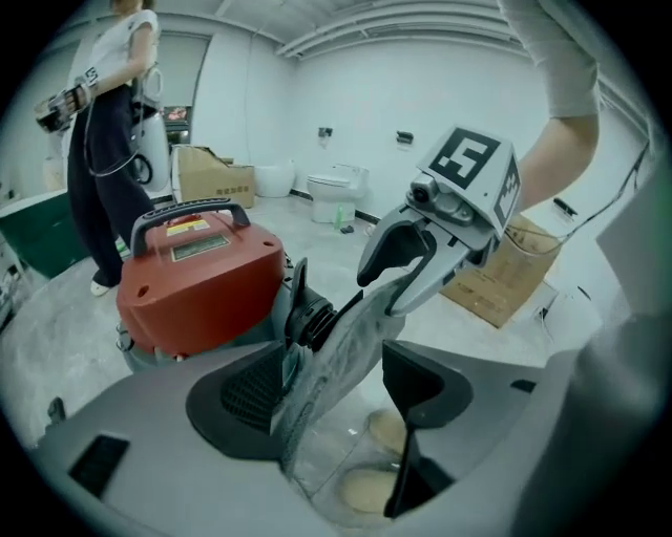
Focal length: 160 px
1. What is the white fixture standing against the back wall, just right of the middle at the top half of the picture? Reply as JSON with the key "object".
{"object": "toilet"}
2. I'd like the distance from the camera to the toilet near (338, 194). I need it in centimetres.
150 centimeters
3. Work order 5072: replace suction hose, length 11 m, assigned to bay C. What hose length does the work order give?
11 m
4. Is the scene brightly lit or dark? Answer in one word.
Bright
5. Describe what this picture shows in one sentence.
A wide-angle view from a gripper shows a second hand-held gripper near a translucent piece of material beside a red machine with a black handle, in a white-walled room with a toilet, cardboard boxes and a person standing on the left.
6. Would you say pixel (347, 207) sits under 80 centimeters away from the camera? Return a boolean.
False
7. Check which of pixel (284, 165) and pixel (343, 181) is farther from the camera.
Pixel (284, 165)
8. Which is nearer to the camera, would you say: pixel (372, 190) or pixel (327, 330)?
Pixel (327, 330)
